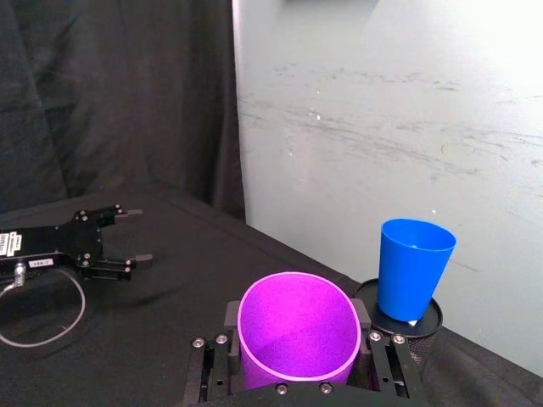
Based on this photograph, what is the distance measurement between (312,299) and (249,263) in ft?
1.303

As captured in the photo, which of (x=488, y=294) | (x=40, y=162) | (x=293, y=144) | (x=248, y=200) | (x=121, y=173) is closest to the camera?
(x=488, y=294)

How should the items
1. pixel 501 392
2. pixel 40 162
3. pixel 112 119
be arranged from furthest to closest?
1. pixel 112 119
2. pixel 40 162
3. pixel 501 392

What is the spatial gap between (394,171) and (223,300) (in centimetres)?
46.0

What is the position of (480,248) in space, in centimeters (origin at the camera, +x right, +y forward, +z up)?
(39.6, 62.6, -8.5)

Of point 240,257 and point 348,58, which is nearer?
point 240,257

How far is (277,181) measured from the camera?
99.5 cm

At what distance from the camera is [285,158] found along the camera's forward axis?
947 millimetres

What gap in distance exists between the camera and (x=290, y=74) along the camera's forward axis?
851 mm

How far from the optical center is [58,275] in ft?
1.636

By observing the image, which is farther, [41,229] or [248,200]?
[248,200]

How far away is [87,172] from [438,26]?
0.785 metres

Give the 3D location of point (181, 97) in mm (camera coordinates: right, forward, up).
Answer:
(-232, 871, 278)

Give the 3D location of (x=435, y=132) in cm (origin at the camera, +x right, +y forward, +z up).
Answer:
(31.2, 63.0, 13.6)

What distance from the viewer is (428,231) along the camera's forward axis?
321 millimetres

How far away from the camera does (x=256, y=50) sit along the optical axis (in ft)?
3.007

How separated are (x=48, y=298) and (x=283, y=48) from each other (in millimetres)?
737

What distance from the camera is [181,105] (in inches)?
34.56

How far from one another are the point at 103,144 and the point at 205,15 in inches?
16.35

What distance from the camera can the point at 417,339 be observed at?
29.1cm

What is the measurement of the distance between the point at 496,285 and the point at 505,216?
0.453 ft

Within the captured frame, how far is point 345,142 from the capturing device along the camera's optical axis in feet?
2.568

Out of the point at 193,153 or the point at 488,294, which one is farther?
the point at 193,153
